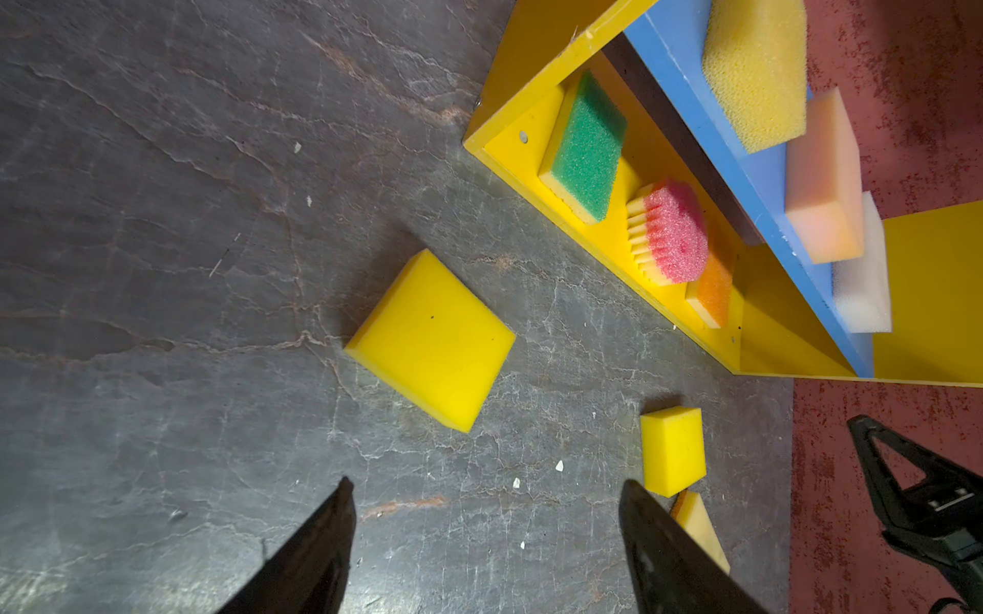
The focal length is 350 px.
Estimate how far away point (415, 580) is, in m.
0.215
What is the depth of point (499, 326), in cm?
23.4
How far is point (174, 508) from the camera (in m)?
0.156
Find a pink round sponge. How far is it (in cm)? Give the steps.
Pixel: (667, 226)
Opposite edges: (660, 184), (675, 283)
Span in the image = √((675 − 660)² + (283 − 184)²) = 100 px
Real span ≈ 9.6 cm
Depth = focal length × real span / span in the image = 350 × 9.6 / 100 = 33.6 cm
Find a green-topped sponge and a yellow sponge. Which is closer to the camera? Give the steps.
Green-topped sponge: at (581, 156), depth ≈ 30.1 cm
Yellow sponge: at (435, 344), depth ≈ 20.5 cm
Depths: 20.5 < 30.1
Answer: yellow sponge
